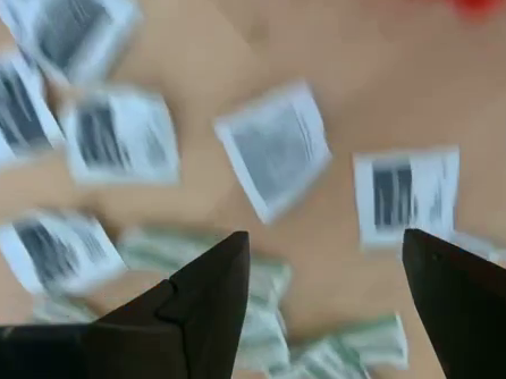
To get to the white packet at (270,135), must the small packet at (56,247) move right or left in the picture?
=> Right.
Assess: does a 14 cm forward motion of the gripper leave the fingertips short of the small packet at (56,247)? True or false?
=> False.
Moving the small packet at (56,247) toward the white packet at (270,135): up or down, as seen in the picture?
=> Up.
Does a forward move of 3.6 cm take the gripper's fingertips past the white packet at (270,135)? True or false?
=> False.
